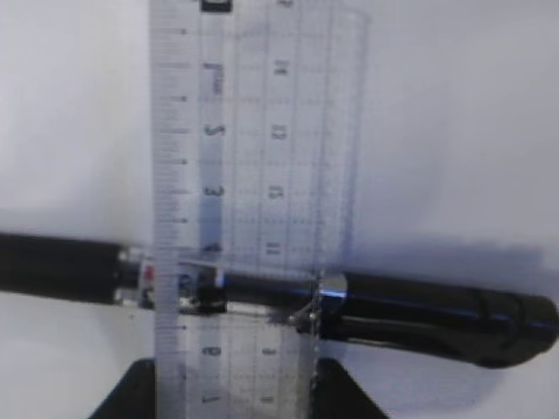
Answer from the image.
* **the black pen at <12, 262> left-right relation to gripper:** Left.
